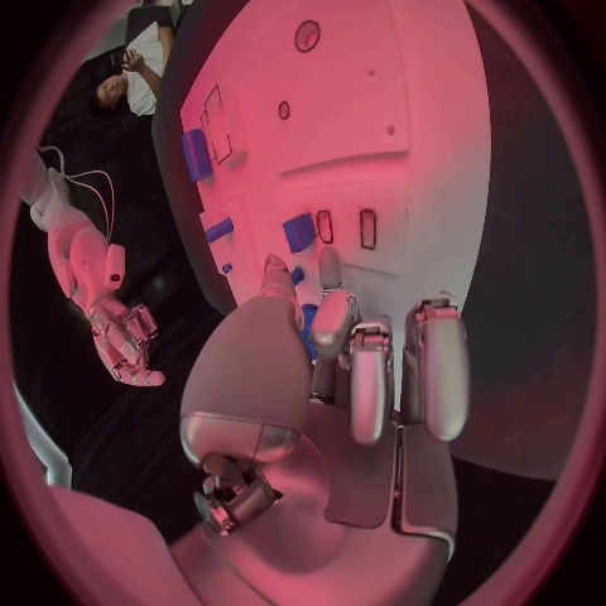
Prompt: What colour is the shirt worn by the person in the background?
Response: The person's shirt is white.

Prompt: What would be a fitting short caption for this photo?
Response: Robot hand working at a table under pinkish light

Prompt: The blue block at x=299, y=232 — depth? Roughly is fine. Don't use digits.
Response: thirteen centimetres

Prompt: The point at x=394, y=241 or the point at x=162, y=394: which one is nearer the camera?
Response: the point at x=394, y=241

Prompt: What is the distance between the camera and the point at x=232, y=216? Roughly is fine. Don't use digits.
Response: twenty-one centimetres

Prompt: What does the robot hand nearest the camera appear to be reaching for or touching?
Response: A small blue piece

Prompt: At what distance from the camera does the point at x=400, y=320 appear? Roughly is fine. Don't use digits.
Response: fourteen centimetres

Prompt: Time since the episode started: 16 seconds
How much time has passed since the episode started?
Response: 16 seconds have passed since the episode started.

